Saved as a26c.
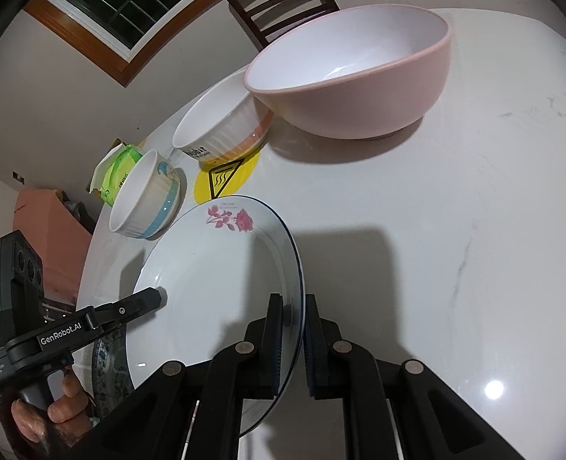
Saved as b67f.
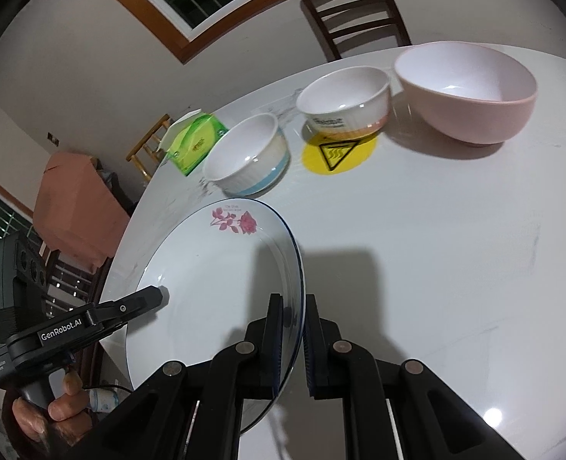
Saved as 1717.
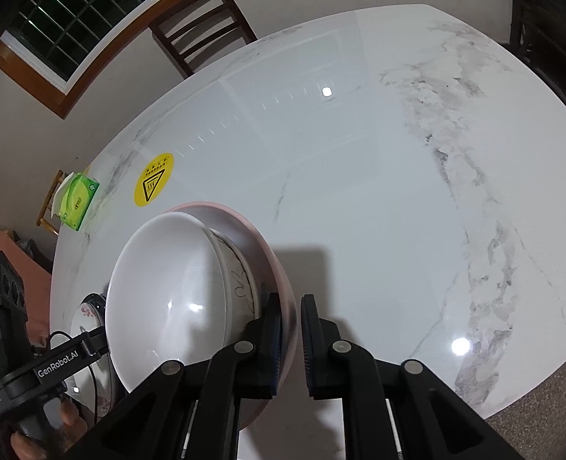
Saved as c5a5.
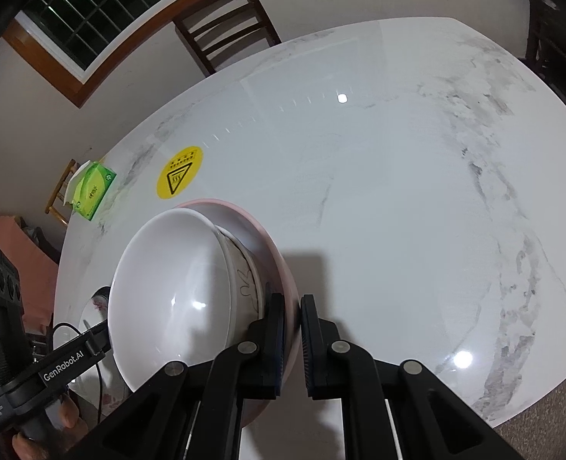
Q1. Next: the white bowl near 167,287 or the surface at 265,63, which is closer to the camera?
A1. the white bowl near 167,287

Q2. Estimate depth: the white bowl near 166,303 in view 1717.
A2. 0.155m

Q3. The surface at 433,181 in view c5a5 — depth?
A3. 0.183m

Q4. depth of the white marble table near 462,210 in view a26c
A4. 0.112m

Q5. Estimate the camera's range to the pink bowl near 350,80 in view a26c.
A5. 0.086m

